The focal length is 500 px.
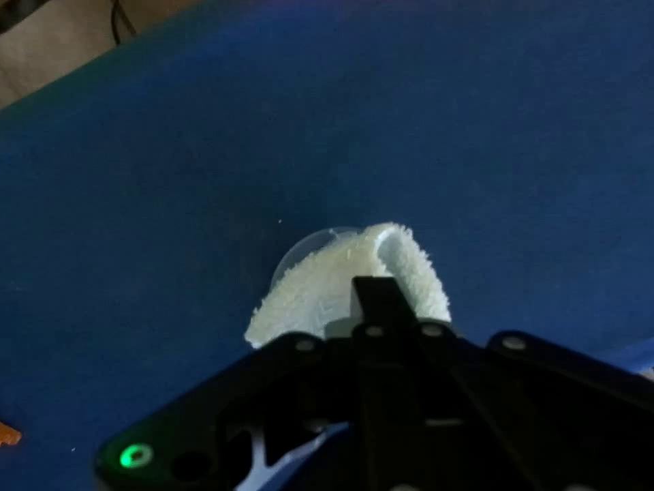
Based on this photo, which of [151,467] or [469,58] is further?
[469,58]

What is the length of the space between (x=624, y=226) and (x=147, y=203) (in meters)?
0.31

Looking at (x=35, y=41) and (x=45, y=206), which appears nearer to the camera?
(x=45, y=206)

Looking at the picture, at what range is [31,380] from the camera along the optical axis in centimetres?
34.0

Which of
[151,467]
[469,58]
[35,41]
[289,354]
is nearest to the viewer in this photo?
[151,467]

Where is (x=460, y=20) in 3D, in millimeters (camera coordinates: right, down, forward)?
(81, -137, 313)

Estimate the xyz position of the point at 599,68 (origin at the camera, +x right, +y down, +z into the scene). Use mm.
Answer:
(167, -109, 324)

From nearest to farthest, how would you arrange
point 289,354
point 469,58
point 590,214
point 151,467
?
point 151,467, point 289,354, point 469,58, point 590,214

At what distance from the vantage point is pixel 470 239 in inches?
13.41

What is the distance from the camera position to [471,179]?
1.093 ft

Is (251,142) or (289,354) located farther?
(251,142)

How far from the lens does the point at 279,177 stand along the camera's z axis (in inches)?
12.82

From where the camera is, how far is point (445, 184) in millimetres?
333

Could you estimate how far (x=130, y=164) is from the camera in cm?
31.7

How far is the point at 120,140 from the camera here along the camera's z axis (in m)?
0.31

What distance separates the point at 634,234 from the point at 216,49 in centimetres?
29.4

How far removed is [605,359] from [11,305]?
41.1 centimetres

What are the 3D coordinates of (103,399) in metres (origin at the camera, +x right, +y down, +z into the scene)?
(-0.160, 0.111, 0.347)

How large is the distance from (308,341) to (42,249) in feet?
0.91

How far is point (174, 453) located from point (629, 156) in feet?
1.13

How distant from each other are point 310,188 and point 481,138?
0.11m

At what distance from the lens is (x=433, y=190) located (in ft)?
1.09

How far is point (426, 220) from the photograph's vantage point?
337 mm
